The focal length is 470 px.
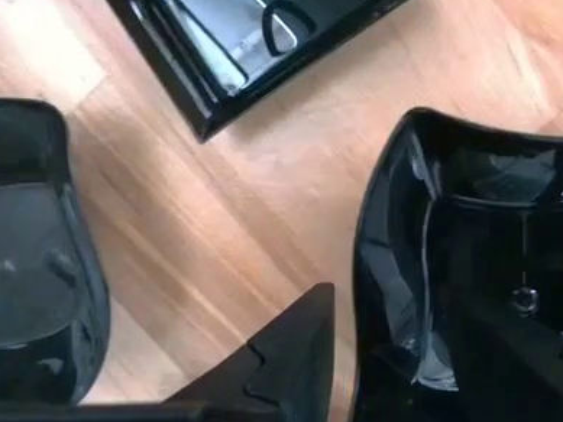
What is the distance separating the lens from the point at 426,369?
109mm

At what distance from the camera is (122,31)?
135mm

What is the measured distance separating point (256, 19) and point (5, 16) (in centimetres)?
7.3

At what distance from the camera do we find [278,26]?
12.2 cm

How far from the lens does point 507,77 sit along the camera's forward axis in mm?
113

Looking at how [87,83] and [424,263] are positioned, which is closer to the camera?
[424,263]

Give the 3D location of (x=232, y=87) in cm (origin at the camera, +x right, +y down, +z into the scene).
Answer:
(-1.2, -3.1, 12.3)

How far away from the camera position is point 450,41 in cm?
11.5

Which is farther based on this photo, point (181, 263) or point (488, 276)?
point (181, 263)

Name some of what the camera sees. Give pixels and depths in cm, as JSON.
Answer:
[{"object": "angular plate", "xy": [546, 234], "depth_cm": 9.8}, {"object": "square plate", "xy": [248, 18], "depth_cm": 12.3}]

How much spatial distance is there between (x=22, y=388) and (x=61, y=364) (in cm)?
1.3

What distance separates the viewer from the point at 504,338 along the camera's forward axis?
0.228ft

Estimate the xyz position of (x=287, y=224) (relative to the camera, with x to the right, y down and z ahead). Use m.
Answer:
(0.002, 0.004, 0.131)

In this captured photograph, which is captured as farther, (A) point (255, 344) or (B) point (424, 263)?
(B) point (424, 263)

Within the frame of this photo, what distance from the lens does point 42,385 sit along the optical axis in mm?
136

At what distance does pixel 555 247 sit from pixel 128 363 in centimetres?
12.4

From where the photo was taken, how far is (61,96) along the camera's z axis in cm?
14.2
